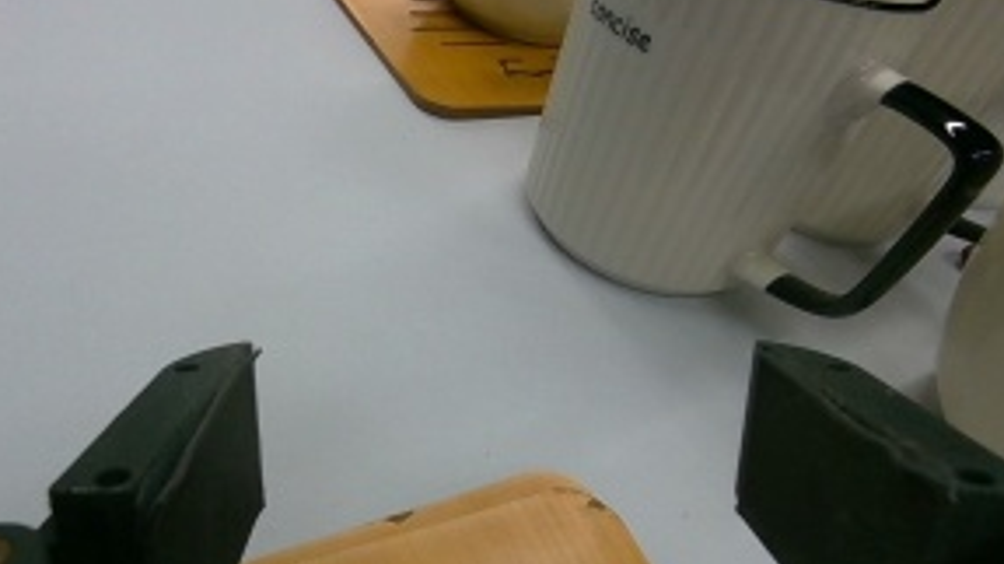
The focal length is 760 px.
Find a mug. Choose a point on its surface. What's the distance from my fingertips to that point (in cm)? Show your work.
Where the fingertips would meet: pixel (504, 387), depth ≈ 11.4 cm
Mug: pixel (746, 19), depth ≈ 17.5 cm
Ahead = object depth − fingertip depth = 17.5 − 11.4 = 6.1 cm
Right of the fingertips ≈ 6.2 cm
Down from the fingertips ≈ -8.1 cm
Distance = √(ahead² + right² + down²) = √(6.1² + 6.2² + (-8.1)²) = 11.9 cm
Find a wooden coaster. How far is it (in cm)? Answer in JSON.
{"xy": [474, 75], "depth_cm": 31.1}
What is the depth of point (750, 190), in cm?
20.5
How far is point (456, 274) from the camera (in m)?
0.228
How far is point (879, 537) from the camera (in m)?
0.074
